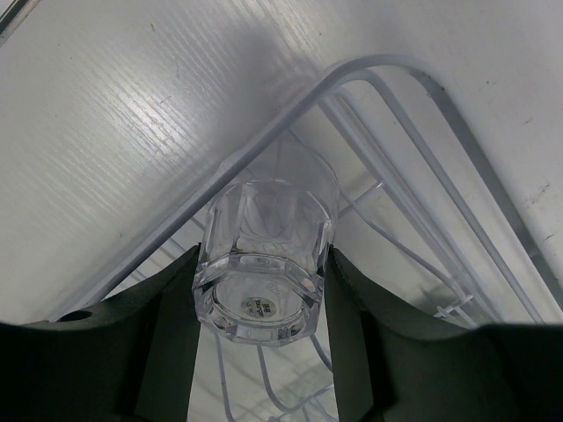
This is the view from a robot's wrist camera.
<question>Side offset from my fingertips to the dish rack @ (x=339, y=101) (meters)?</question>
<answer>right 0.037 m</answer>
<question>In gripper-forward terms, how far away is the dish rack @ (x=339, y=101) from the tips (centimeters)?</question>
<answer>8.4 cm</answer>
